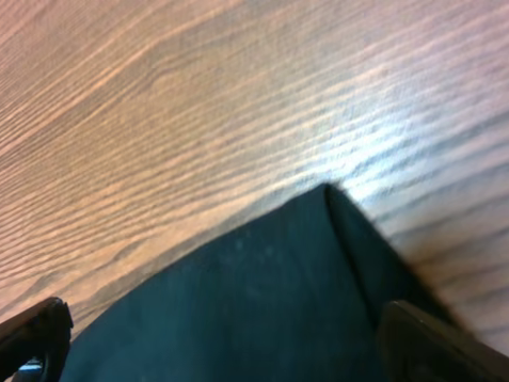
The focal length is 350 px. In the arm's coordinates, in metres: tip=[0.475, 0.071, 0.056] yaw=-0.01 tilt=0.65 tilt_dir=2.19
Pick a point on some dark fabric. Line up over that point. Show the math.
Dark fabric: pixel (256, 314)
Where the gripper would land: (283, 280)
Gap right in the image: about -0.013 m
Gap up in the image: about -0.016 m
Image right, in the arm's axes = (cos(yaw), sin(yaw)) = (cos(-0.01), sin(-0.01)) = (1.000, -0.010)
Image up, in the arm's axes = (-sin(yaw), cos(yaw)) = (0.010, 1.000)
Move = gap right * image right + gap up * image up = -0.013 * (1.000, -0.010) + (-0.016) * (0.010, 1.000) = (-0.013, -0.016) m
Goal = tip + move = (0.475, 0.071) + (-0.013, -0.016) = (0.462, 0.055) m
Distance to move = sqrt((-0.013)^2 + (-0.016)^2) = 0.021 m
Already lined up (within 0.02 m)? 0.021 >= 0.02, so no
